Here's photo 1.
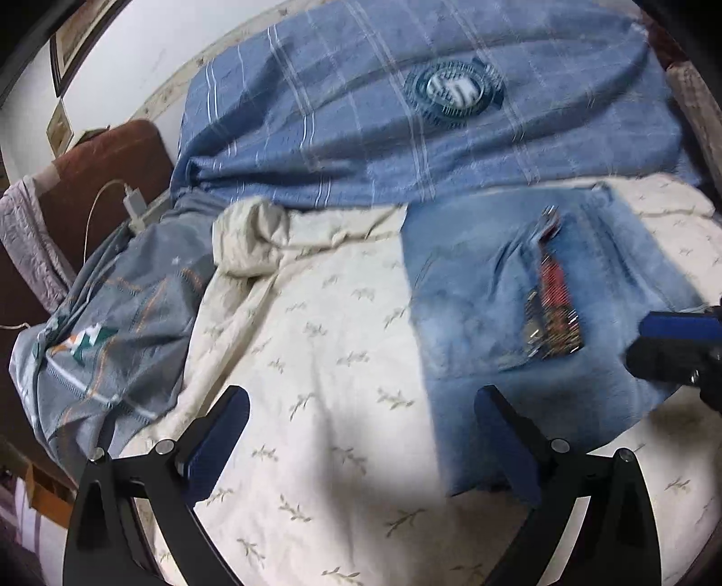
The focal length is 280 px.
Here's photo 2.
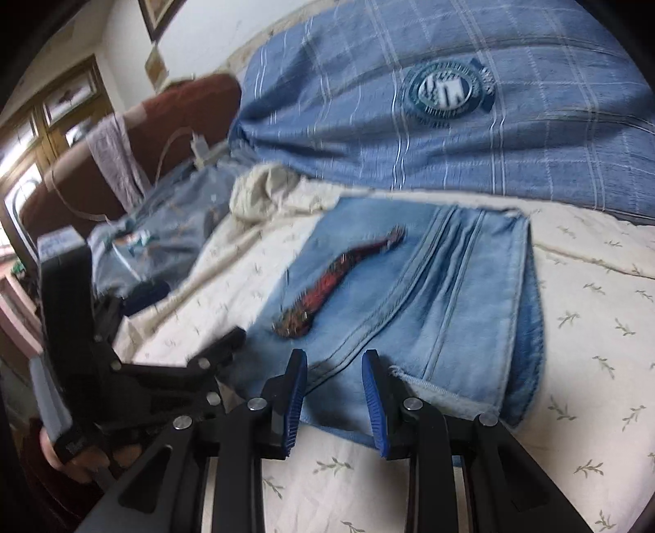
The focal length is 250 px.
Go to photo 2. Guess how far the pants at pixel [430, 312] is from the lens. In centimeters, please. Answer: Looks like 13.5 cm.
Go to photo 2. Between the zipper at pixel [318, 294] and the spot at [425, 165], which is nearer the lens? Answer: The zipper at pixel [318, 294] is in front.
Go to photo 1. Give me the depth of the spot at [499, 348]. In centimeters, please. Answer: It's 12.2 cm away.
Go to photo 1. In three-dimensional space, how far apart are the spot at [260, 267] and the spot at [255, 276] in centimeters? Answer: ~2.5 cm
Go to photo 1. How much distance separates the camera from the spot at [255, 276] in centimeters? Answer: 33.8 cm from the camera.
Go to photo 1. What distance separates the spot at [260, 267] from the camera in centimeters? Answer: Its depth is about 31.9 cm.
